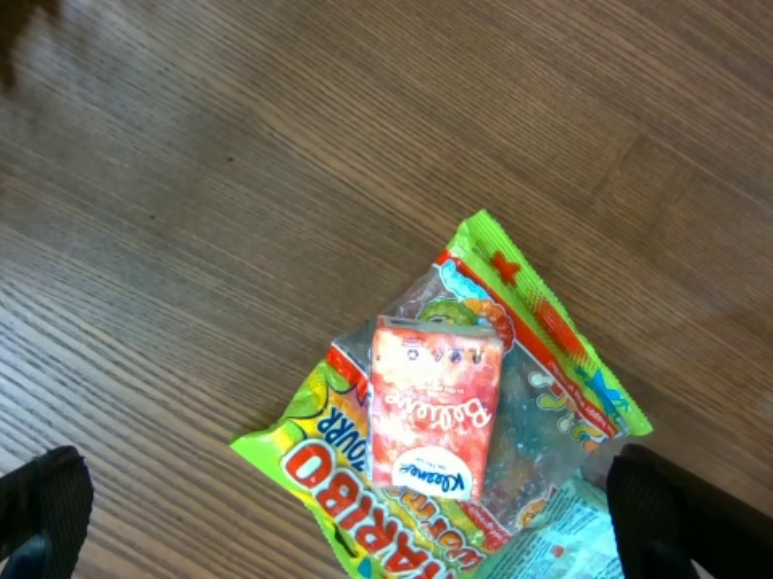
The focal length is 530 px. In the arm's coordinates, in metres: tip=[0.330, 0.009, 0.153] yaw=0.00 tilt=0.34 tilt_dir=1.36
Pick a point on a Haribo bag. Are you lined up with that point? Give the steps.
Haribo bag: at (403, 533)
Going straight down, the gripper lands at: (326, 315)
Gap right in the image ≈ 0.038 m
Gap up in the image ≈ -0.104 m
Image right, in the arm's axes = (cos(yaw), sin(yaw)) = (cos(0.00), sin(0.00)) = (1.000, 0.000)
Image up, in the arm's axes = (-sin(yaw), cos(yaw)) = (0.000, 1.000)
Move = gap right × image right + gap up × image up = 0.038 × (1.000, 0.000) + (-0.104) × (0.000, 1.000) = (0.038, -0.104) m
Target = tip + move = (0.330, 0.009) + (0.038, -0.104) = (0.368, -0.095) m
Distance to move = √(0.038² + (-0.104)²) = 0.111 m
Lined up (within 0.02 m)? 0.111 ≥ 0.02, so no
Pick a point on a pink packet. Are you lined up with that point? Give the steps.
Pink packet: at (435, 359)
Going straight down, the gripper lands at: (326, 315)
Gap right in the image ≈ 0.043 m
Gap up in the image ≈ -0.009 m
Image right, in the arm's axes = (cos(yaw), sin(yaw)) = (cos(0.00), sin(0.00)) = (1.000, 0.000)
Image up, in the arm's axes = (-sin(yaw), cos(yaw)) = (0.000, 1.000)
Move = gap right × image right + gap up × image up = 0.043 × (1.000, 0.000) + (-0.009) × (0.000, 1.000) = (0.043, -0.009) m
Target = tip + move = (0.330, 0.009) + (0.043, -0.009) = (0.373, 0.000) m
Distance to move = √(0.043² + (-0.009)²) = 0.044 m
Lined up (within 0.02 m)? 0.044 ≥ 0.02, so no
